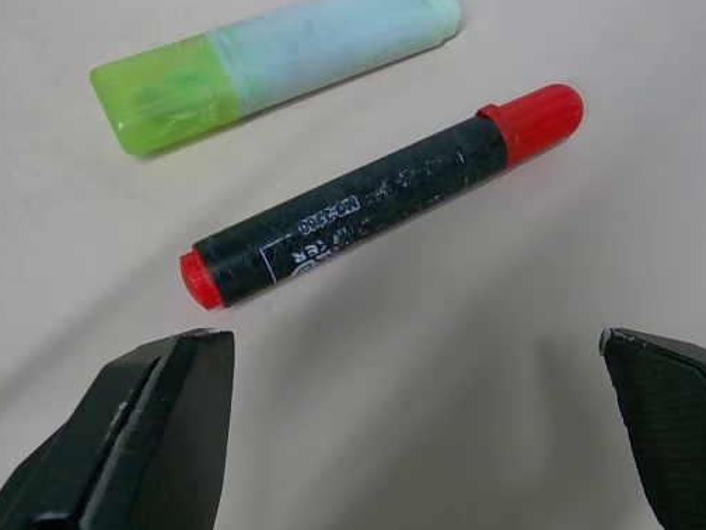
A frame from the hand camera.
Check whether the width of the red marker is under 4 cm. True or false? True
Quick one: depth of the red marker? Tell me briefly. The red marker has a depth from the camera of 13.9 cm.
